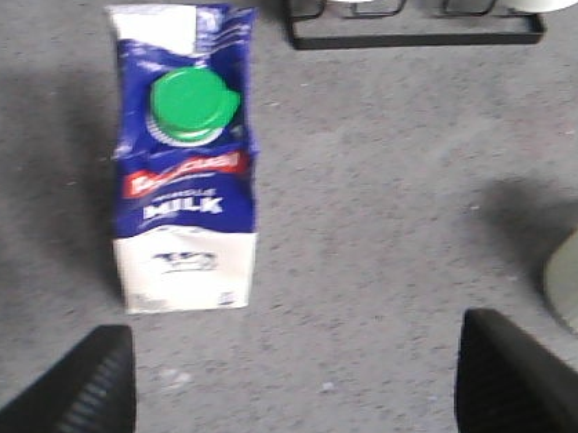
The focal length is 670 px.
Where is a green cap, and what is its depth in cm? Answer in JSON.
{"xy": [192, 99], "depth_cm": 28.7}
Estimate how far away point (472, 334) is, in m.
0.108
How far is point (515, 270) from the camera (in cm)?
49.4
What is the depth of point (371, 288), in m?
0.470
